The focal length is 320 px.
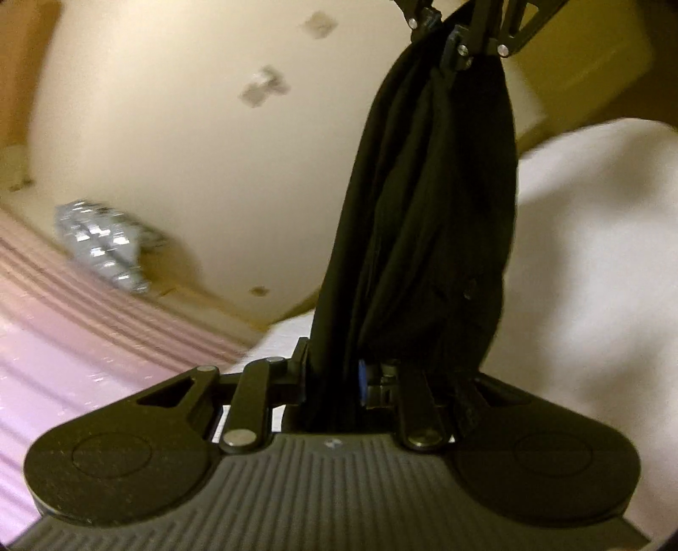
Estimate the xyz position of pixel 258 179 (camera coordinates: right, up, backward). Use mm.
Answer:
(-345, 456, -1284)

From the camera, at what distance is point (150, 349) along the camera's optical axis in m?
1.244

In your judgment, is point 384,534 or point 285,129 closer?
point 384,534

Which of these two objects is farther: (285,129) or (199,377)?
(285,129)

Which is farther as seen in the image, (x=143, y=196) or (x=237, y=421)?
(x=143, y=196)

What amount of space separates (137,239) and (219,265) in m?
0.481

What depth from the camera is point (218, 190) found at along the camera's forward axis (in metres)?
1.283

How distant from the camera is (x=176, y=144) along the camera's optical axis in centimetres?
109.0

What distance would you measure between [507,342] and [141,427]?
14.90 inches

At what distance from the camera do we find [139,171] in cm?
112.4

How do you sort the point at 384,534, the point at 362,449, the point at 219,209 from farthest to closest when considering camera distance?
1. the point at 219,209
2. the point at 362,449
3. the point at 384,534

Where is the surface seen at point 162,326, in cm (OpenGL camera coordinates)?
(-85.6, -20.2, -135.3)

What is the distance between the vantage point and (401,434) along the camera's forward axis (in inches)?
2.62

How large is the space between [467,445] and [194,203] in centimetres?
147.5

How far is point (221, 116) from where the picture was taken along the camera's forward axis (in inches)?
41.55

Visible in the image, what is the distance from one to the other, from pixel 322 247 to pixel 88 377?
1.295 m

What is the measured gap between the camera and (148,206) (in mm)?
1247

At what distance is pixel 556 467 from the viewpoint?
4.7cm

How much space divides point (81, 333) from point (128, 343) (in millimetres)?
236

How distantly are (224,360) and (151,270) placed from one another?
619 millimetres

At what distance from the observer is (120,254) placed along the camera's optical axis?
1.137 metres

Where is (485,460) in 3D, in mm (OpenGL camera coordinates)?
(32, -38, -54)

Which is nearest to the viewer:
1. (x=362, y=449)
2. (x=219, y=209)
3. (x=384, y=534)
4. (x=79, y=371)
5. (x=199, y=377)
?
(x=384, y=534)
